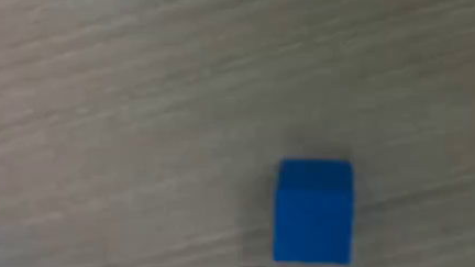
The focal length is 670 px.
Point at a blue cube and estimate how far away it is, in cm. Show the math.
Location: (316, 187)
Opposite edges: (311, 263), (316, 160)
Apparent size = √((316 - 311)² + (263 - 160)²) = 103 px
Actual size ≈ 3.6 cm
Depth = focal length · actual size / apparent size = 670 · 3.6 / 103 = 23.4 cm
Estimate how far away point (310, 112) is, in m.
0.236
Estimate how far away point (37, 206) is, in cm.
24.4
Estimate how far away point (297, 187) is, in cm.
21.7
